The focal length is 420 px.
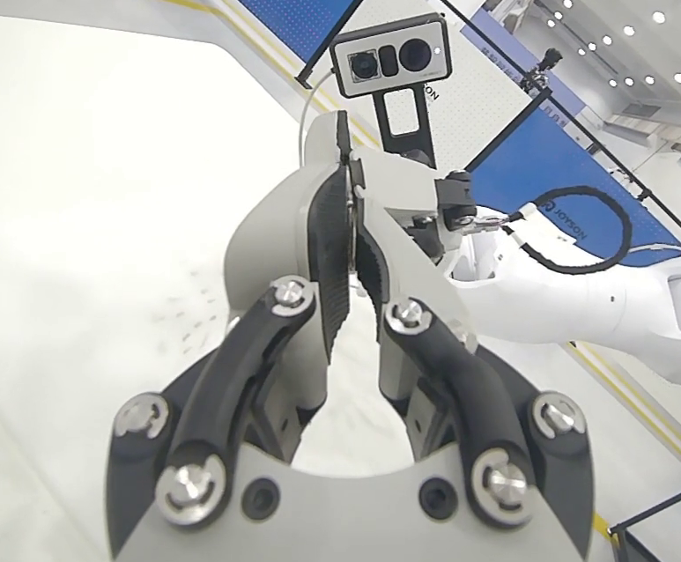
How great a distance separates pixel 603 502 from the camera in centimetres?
213.2

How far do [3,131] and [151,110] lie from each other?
0.555ft

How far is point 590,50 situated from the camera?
5275mm

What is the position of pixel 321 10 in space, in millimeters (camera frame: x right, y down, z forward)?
(-155, -2112, 3002)

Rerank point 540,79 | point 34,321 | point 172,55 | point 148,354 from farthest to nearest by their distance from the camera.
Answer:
point 540,79 > point 172,55 > point 148,354 > point 34,321

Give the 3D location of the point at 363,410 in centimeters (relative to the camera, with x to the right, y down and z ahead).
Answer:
(2.1, 11.7, 40.6)

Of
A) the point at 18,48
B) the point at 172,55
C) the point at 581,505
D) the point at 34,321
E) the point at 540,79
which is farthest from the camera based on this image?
the point at 540,79

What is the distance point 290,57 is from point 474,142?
168.0 cm

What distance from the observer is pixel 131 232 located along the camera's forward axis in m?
0.33

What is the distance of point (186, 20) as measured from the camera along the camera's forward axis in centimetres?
254.6

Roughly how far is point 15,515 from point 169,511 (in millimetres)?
199

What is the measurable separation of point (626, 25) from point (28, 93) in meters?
7.00

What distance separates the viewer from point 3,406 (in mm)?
220

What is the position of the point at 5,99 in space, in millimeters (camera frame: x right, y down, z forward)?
(-273, -145, 321)

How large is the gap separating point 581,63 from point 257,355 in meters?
7.04

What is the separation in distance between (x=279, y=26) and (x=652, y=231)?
10.704 feet

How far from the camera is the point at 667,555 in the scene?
215.7cm

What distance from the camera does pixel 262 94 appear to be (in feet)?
2.26

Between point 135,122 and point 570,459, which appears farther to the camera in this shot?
point 135,122

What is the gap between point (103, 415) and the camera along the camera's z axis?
0.825 ft

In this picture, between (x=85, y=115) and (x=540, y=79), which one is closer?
(x=85, y=115)

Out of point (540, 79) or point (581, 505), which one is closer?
point (581, 505)

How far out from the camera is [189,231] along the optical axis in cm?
37.8
